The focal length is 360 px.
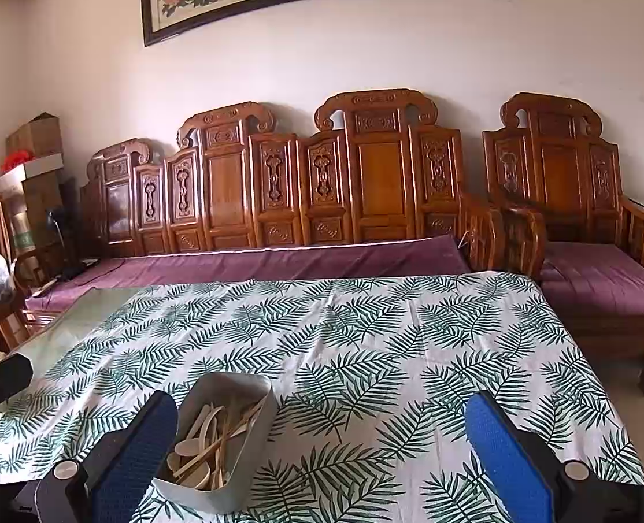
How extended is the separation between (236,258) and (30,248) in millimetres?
1317

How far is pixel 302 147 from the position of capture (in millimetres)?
1514

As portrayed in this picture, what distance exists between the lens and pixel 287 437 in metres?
0.442

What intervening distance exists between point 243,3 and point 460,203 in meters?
1.357

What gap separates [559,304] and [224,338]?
90.8cm

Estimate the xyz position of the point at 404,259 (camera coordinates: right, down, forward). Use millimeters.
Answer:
(298, -9, 1260)

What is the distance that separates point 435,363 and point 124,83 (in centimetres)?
203.7

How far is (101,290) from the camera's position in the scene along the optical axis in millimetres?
1045

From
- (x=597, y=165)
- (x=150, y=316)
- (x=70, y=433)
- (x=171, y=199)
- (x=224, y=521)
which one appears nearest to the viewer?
(x=224, y=521)

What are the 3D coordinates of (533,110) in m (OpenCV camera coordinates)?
(0.909, -0.681, 1.250)

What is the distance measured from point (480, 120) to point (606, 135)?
66.7 cm

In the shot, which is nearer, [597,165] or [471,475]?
[471,475]

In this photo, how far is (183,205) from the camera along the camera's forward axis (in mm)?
1676

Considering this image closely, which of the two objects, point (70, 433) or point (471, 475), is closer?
point (471, 475)

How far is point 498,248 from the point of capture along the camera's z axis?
2.861ft

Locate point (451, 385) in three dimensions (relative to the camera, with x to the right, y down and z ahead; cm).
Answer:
(20.1, 18.7, 50.0)

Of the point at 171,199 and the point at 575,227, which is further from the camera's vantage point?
the point at 171,199

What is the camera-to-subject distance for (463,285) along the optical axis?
31.67 inches

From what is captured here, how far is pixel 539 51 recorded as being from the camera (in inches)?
46.40

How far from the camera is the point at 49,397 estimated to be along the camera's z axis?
1.742 ft

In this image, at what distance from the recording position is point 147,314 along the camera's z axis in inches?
33.22

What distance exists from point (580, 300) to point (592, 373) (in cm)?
50.0

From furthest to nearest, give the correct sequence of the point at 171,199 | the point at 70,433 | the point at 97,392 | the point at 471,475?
the point at 171,199 > the point at 97,392 > the point at 70,433 > the point at 471,475
